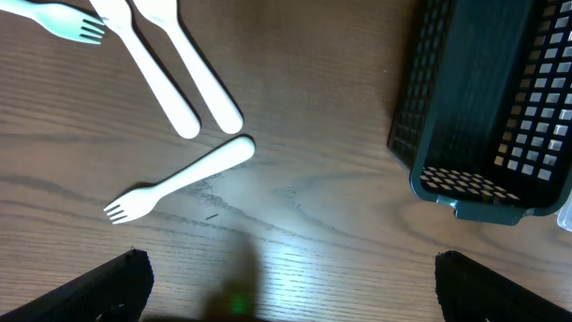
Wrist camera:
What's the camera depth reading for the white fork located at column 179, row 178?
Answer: about 0.293 m
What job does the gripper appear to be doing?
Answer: It looks like it may be picking up plastic cutlery to put in the basket.
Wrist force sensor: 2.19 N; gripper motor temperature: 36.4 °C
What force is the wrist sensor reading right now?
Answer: The wrist force sensor reads 2.19 N.
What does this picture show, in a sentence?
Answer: It shows a robot gripper's view of a wooden surface with light plastic cutlery on the left and a dark green perforated basket on the right.
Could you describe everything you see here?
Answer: Several pale plastic utensils, including forks, lie on a brown wood-grain surface. A dark green basket with a grid of holes stands at the upper right, and the dark tips of a gripper reach in from the lower corners.
